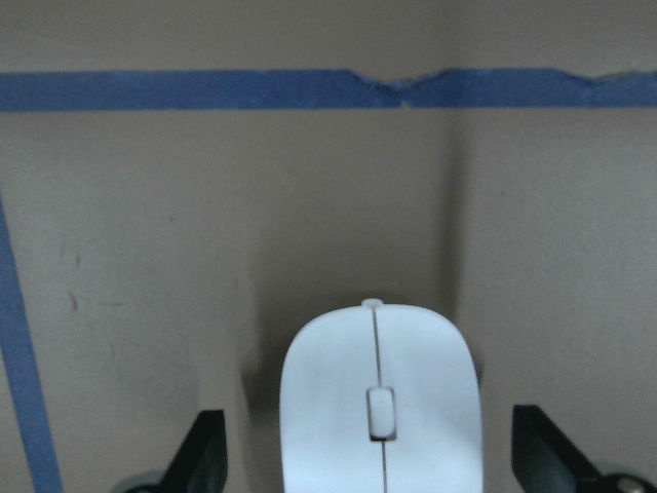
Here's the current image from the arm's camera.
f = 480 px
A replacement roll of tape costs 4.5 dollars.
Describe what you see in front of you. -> A white computer mouse with a scroll wheel sits at the bottom of the view, between two dark gripper fingers. The surface behind it is plain and greyish-brown, with a strip of blue tape running across the top and another down the left side.
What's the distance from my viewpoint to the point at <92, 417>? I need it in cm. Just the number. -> 15.6
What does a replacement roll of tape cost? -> A replacement roll of tape costs 4.5 dollars.
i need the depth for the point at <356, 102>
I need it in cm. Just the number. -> 12.8
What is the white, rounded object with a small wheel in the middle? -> A computer mouse.
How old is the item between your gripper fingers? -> I can't tell its age from this photo.
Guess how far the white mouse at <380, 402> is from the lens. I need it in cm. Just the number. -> 13.0
